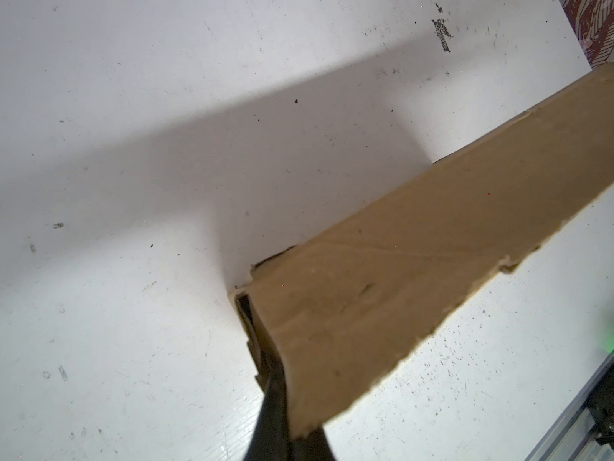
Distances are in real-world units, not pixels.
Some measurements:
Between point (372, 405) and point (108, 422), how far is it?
23.9 cm
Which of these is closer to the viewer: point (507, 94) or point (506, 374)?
Point (506, 374)
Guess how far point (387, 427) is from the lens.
28.0 cm
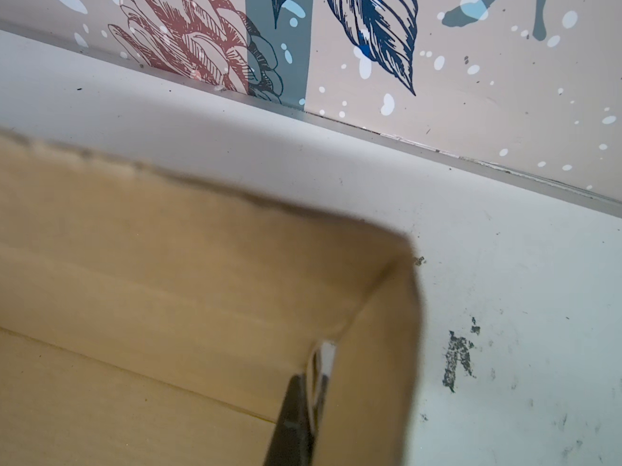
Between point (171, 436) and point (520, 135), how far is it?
46.4 cm
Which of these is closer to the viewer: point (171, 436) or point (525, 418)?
Point (171, 436)
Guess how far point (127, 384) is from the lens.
23.3 cm
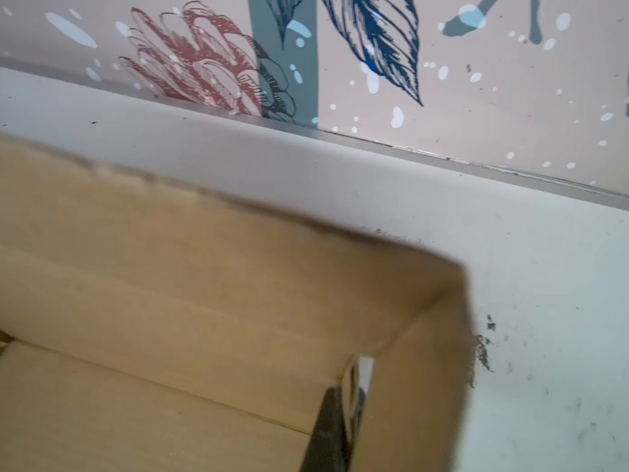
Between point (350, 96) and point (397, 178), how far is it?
12.6 cm
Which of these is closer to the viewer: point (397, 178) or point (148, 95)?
Point (397, 178)
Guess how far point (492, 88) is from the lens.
33.9 cm
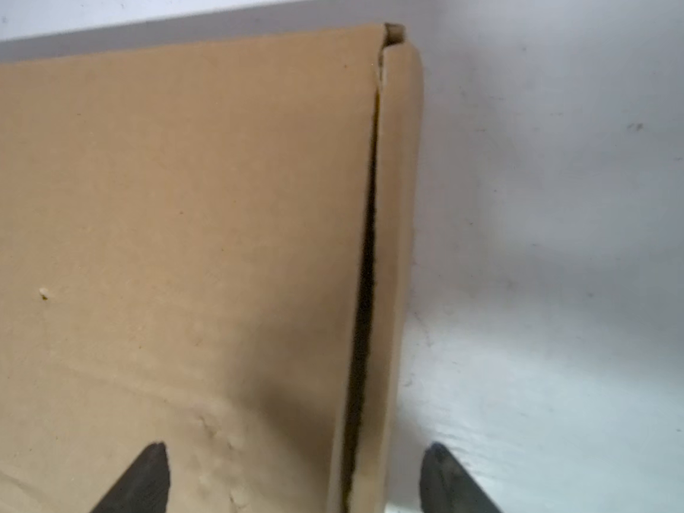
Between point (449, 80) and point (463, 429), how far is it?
12.6 cm
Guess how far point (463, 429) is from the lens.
16.5 cm
